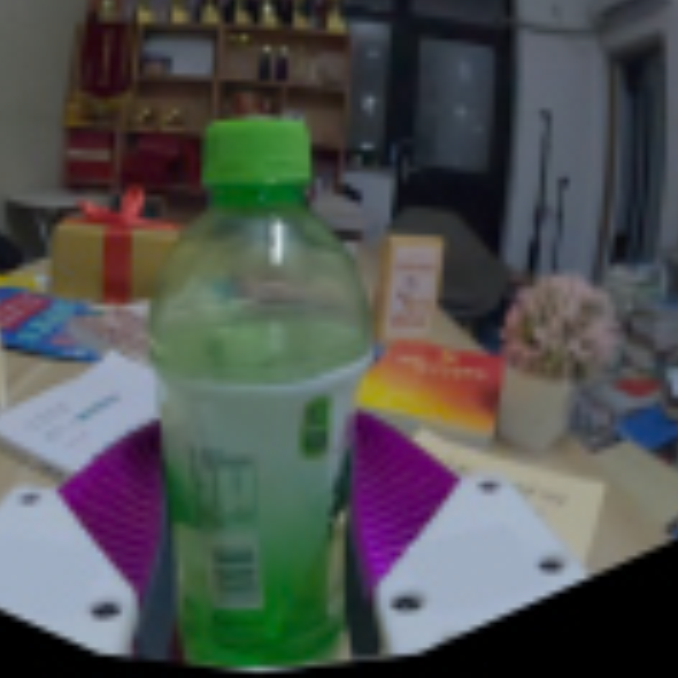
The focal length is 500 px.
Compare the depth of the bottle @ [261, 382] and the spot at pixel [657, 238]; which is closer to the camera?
bottle @ [261, 382]
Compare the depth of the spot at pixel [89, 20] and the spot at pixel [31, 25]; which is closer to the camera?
spot at pixel [31, 25]
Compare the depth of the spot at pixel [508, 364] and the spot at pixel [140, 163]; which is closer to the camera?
spot at pixel [508, 364]
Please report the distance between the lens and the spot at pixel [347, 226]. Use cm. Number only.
286
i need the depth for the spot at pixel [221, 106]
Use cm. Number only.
281
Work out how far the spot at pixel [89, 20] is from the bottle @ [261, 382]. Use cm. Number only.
345
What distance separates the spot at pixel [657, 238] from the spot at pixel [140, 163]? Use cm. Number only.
326
